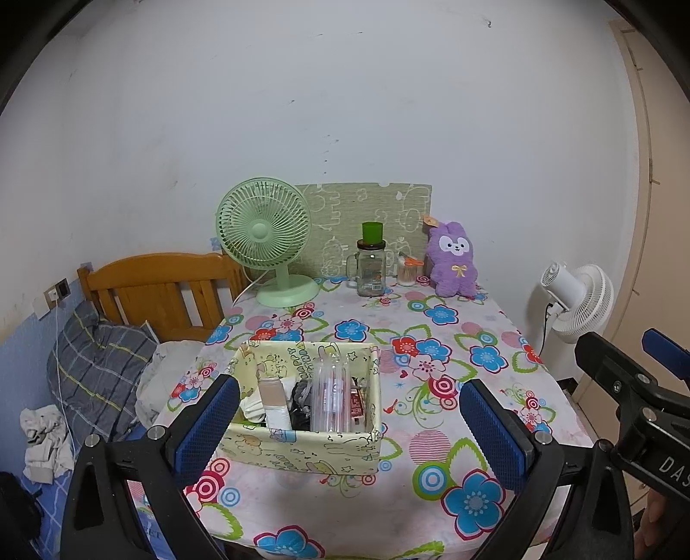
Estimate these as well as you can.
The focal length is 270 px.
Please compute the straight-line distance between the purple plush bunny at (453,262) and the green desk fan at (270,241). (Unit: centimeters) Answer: 46.7 centimeters
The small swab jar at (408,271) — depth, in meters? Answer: 0.727 meters
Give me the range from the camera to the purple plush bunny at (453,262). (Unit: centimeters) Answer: 66.7 centimeters
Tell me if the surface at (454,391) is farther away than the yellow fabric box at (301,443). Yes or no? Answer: yes
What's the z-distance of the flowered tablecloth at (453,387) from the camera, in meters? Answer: 0.401 meters
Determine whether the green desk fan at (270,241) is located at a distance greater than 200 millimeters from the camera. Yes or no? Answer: yes
